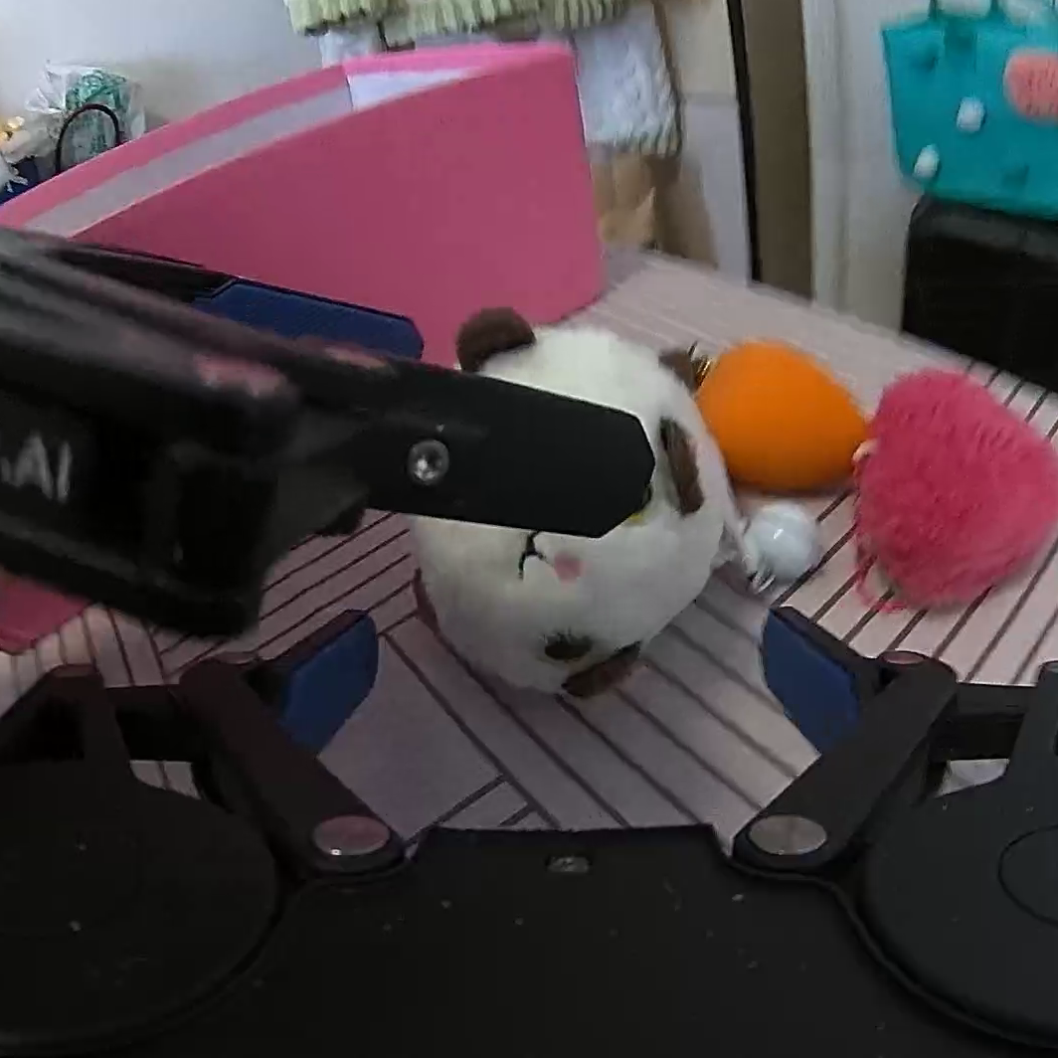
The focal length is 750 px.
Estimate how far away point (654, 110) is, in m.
1.162
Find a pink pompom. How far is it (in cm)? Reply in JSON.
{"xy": [961, 489], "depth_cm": 15.7}
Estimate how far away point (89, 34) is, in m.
1.027
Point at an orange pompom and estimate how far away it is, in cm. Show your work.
Position in the image: (789, 432)
Opposite edges: (750, 342), (818, 489)
Apparent span = sqrt((818 - 750)^2 + (489 - 342)^2) = 162 px
Physical span ≈ 4.5 cm
Depth = focal length * physical span / apparent span = 750 * 4.5 / 162 = 20.8 cm
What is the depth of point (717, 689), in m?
0.162
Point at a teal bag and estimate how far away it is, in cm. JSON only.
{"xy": [1032, 117], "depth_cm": 58.2}
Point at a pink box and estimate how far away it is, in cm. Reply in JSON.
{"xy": [419, 185], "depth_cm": 23.6}
